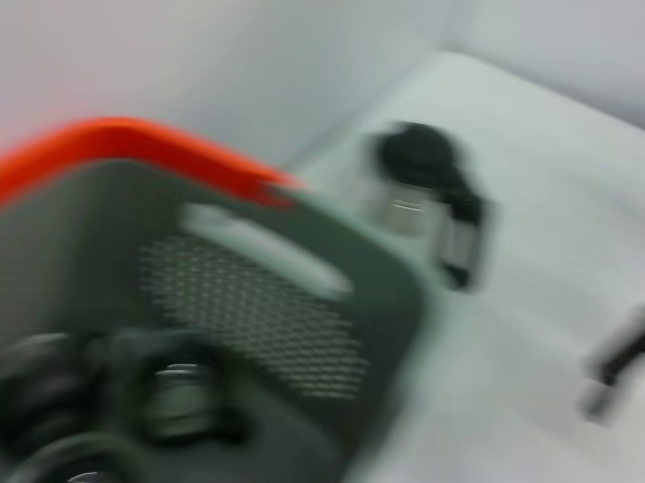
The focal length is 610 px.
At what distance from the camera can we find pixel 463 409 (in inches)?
18.89

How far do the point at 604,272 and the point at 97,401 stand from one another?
47.3 cm

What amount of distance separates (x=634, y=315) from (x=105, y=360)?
46.1 cm

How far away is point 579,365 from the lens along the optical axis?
20.57 inches

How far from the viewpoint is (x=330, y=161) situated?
674mm

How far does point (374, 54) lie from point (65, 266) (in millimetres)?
471

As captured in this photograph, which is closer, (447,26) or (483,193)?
(483,193)

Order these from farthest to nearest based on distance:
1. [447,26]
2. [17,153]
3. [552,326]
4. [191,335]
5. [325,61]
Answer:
[447,26], [325,61], [552,326], [191,335], [17,153]

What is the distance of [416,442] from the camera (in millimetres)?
456

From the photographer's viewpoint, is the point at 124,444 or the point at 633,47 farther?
the point at 633,47

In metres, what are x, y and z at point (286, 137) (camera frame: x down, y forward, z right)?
(-0.117, 0.664, -0.032)

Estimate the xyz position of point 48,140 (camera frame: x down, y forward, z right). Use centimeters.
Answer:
(-6.3, 36.8, -15.8)

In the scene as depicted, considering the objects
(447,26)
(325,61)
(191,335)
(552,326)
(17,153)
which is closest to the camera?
(17,153)

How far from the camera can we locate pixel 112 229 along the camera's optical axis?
40.0 centimetres

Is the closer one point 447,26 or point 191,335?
point 191,335

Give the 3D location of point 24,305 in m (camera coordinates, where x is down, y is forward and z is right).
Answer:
(0.040, 0.409, -0.192)

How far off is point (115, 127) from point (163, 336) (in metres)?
0.16

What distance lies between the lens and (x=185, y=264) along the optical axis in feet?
1.31

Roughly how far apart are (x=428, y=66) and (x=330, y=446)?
1.877ft

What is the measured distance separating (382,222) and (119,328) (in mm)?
246

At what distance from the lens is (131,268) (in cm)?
42.1

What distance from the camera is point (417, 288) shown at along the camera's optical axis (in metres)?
0.32

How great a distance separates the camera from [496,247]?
61.1 centimetres
